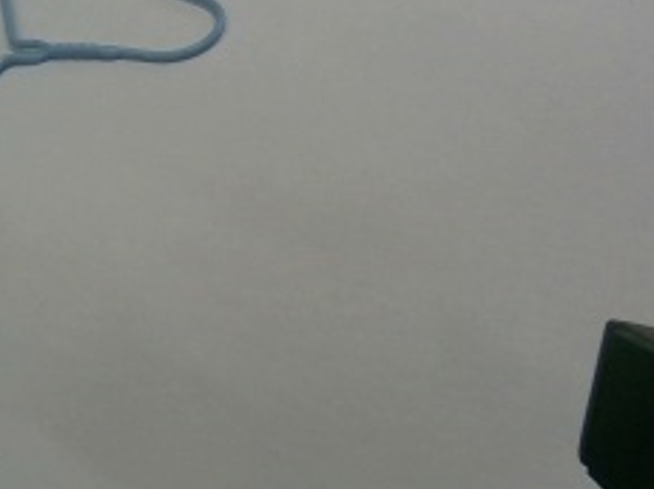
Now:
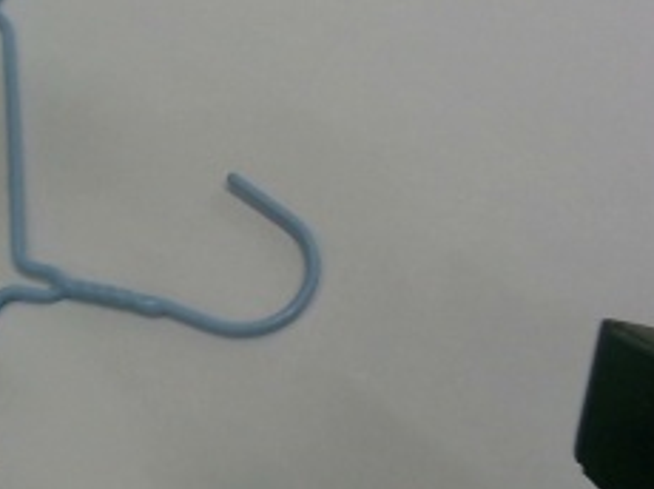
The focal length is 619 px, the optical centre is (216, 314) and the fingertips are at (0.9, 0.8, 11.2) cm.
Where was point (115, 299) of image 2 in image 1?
[85, 52]
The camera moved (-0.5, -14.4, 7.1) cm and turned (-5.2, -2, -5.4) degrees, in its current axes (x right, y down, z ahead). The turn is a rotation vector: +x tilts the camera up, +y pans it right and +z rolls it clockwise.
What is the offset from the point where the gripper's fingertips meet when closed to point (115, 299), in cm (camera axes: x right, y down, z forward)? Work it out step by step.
In image 1: (85, 52)
Lens distortion: small
Without the rotation = (85, 52) rotated by (5.2, 2, 5.4) degrees = (131, -26)
Parallax in y = -26 - 299 = -325 px
Pixels from centre = -26 - 314 = -340 px
Depth = (focal length * move down - pixels from centre * move ahead) / parallax = (619 * (-14.4) - (-340) * 7.1) / (-325) = (-8913.6 - (-2414)) / (-325) = -6499.6 / (-325) = 20.0 cm
Right of the camera = (x - centre x) * depth / focal length = (115 - 216) * 20.0 / 619 = -3.3 cm
Down from the camera = (y - centre y) * depth / focal length = (299 - 314) * 20.0 / 619 = -0.5 cm
From the fingertips = (right, down, depth) - fingertips = (-3.3, -0.5, 20.0) - (0.9, 0.8, 11.2) = (-4.2, -1.3, 8.8) cm
If I closed now, would that point be between the fingertips? no
